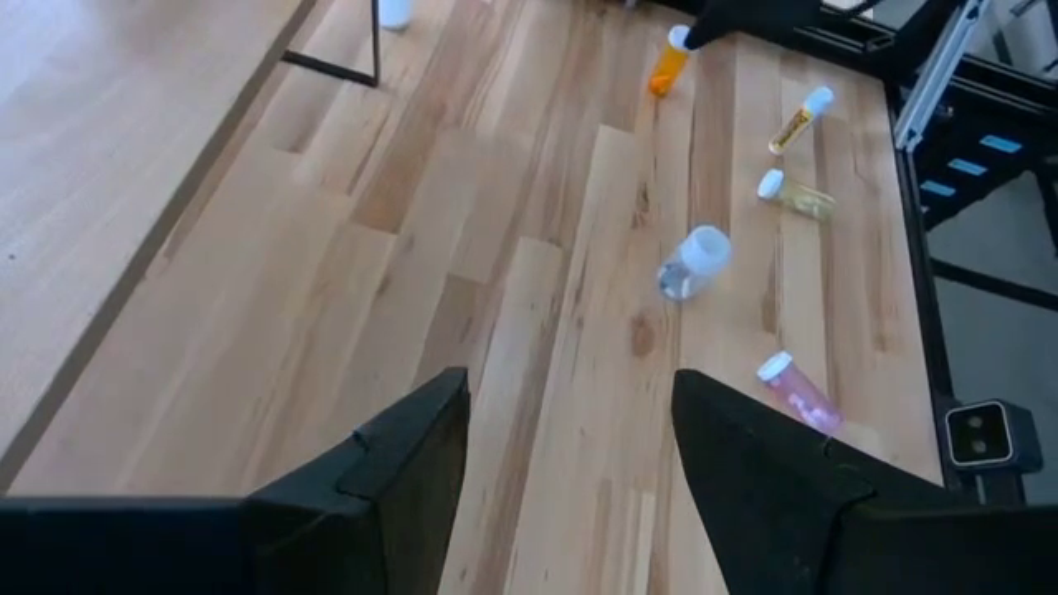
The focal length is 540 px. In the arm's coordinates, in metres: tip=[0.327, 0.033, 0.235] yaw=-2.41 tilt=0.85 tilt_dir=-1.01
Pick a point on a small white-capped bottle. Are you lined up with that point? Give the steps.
Small white-capped bottle: at (700, 258)
Where the gripper would land if it went straight down: (472, 519)
Gap right in the image: about 0.147 m
Gap up in the image: about 0.170 m
Image right, in the arm's axes = (cos(yaw), sin(yaw)) = (cos(-2.41), sin(-2.41)) = (-0.744, -0.668)
Image up, in the arm's axes = (-sin(yaw), cos(yaw)) = (0.668, -0.744)
Move = gap right * image right + gap up * image up = 0.147 * (-0.744, -0.668) + 0.170 * (0.668, -0.744) = (0.004, -0.225) m
Goal = tip + move = (0.327, 0.033) + (0.004, -0.225) = (0.331, -0.192) m
Distance to move = sqrt(0.004^2 + (-0.225)^2) = 0.225 m
Lined up (within 0.02 m)? 0.225 >= 0.02, so no
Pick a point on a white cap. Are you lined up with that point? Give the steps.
White cap: at (781, 361)
Where the gripper would land if it went straight down: (472, 519)
Gap right in the image: about 0.224 m
Gap up in the image: about 0.113 m
Image right, in the arm's axes = (cos(yaw), sin(yaw)) = (cos(-2.41), sin(-2.41)) = (-0.744, -0.668)
Image up, in the arm's axes = (-sin(yaw), cos(yaw)) = (0.668, -0.744)
Move = gap right * image right + gap up * image up = 0.224 * (-0.744, -0.668) + 0.113 * (0.668, -0.744) = (-0.091, -0.234) m
Goal = tip + move = (0.327, 0.033) + (-0.091, -0.234) = (0.236, -0.201) m
Distance to move = sqrt((-0.091)^2 + (-0.234)^2) = 0.251 m
Lined up (within 0.02 m)? 0.251 >= 0.02, so no
